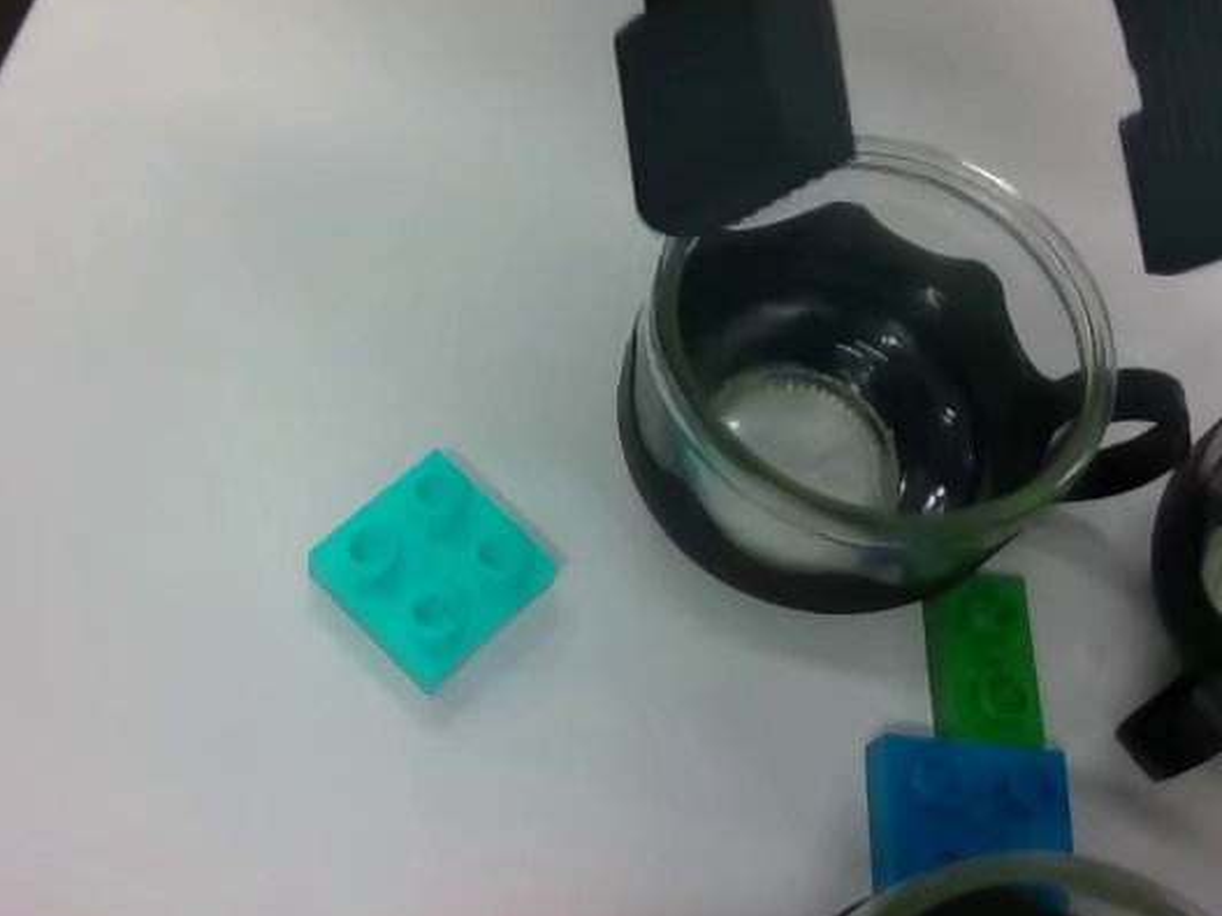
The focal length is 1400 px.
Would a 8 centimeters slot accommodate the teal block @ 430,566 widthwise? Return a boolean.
true
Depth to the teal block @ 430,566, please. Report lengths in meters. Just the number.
0.238
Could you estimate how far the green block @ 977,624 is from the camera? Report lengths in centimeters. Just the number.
24.5
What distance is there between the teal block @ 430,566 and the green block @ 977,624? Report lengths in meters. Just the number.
0.095
